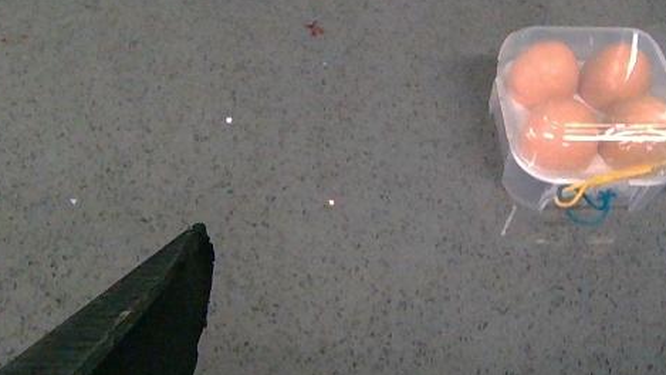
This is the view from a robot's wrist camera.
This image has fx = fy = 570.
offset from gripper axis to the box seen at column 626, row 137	11.7 centimetres to the right and 8.5 centimetres down.
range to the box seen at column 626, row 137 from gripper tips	23.2 centimetres.
